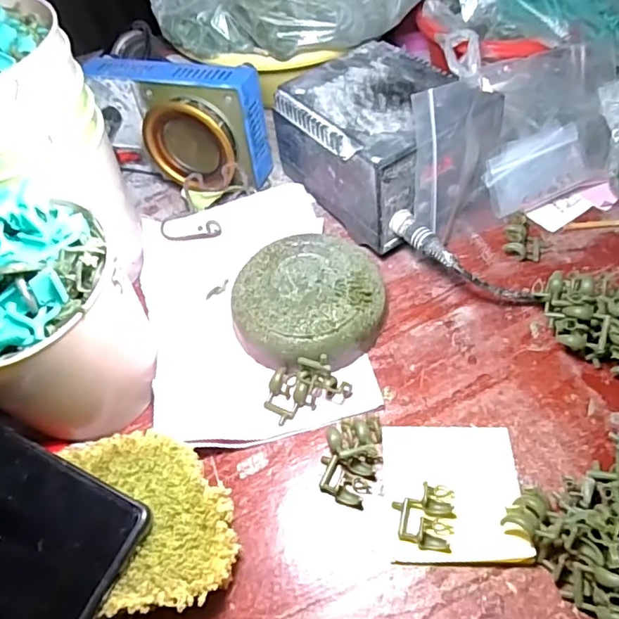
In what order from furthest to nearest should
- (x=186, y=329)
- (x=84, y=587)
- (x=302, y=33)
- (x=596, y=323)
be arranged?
1. (x=302, y=33)
2. (x=186, y=329)
3. (x=596, y=323)
4. (x=84, y=587)

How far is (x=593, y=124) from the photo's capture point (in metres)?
0.42

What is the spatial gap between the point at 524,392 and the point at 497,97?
201 mm

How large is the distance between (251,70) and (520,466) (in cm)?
34.0

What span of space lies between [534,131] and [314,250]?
192 mm

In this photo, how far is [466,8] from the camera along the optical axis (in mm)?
486

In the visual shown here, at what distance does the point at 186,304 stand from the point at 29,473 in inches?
6.41

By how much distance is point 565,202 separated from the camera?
44.0 cm

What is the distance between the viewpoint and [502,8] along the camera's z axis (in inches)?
17.69

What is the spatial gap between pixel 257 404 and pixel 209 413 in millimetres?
31

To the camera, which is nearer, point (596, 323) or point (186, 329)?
point (596, 323)

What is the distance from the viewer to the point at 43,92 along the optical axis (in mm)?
302

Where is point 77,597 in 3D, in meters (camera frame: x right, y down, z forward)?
(-0.110, 0.137, 0.261)

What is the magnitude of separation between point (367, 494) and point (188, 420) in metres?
0.12

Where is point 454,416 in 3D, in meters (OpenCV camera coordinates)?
(0.091, 0.067, 0.347)

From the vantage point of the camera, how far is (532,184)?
0.42m

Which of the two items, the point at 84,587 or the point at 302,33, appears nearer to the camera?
the point at 84,587

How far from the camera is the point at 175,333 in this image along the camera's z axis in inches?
15.36

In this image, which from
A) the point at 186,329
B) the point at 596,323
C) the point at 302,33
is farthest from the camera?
the point at 302,33

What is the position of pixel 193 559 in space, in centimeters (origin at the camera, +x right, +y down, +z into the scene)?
(-6.0, 12.9, 28.3)

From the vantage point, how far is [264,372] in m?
0.38

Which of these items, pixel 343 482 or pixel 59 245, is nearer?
pixel 59 245

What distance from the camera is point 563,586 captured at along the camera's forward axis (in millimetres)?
286
